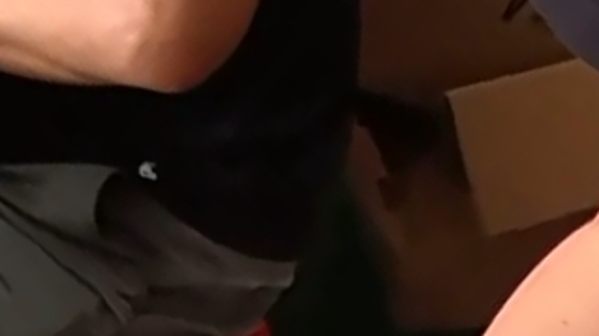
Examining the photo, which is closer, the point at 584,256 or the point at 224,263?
the point at 584,256

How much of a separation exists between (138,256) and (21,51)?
18.0 centimetres

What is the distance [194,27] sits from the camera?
0.511m

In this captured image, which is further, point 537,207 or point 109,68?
point 537,207

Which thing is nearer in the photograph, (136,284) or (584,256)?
(584,256)

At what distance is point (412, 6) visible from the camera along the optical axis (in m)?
1.230

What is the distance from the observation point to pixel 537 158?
1.238m

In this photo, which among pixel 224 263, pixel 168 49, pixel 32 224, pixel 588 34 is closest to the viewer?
pixel 588 34

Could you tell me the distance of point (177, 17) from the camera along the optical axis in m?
0.499

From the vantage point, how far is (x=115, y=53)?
49.8 centimetres

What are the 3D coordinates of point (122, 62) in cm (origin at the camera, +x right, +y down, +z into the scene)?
(-8.3, -5.0, 50.3)

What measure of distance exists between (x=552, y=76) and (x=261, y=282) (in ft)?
2.011

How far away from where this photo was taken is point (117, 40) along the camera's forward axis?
49.3 centimetres

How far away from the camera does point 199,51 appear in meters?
0.520

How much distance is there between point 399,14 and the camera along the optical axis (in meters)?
1.221

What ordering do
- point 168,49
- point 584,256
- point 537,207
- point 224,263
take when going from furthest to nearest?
point 537,207 > point 224,263 > point 168,49 > point 584,256

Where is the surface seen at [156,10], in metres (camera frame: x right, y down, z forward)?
(-0.066, -0.072, 0.489)

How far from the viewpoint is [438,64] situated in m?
1.277

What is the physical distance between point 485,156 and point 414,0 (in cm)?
19.5

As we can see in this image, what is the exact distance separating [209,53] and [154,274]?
0.205 metres

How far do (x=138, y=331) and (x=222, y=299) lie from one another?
6.8 centimetres

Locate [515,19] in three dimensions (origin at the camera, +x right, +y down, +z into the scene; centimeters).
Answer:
(26.1, -18.0, 131.4)

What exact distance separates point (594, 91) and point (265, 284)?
2.061 ft
